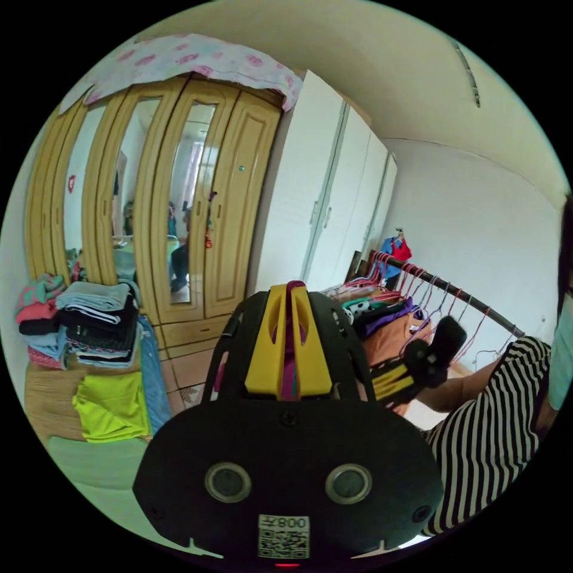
Distance, the spot at (258, 273) to the spot at (248, 212) in m? -> 0.48 metres.
The spot at (243, 292) vs the spot at (258, 219): is the first one nearer the camera? Yes or no? -> No.
Depth estimate for the spot at (248, 212), please. Report lengths in m. -> 1.14 metres.
How far apart, point to point, are the spot at (243, 292) and the spot at (261, 239) in m? -> 0.50 metres.
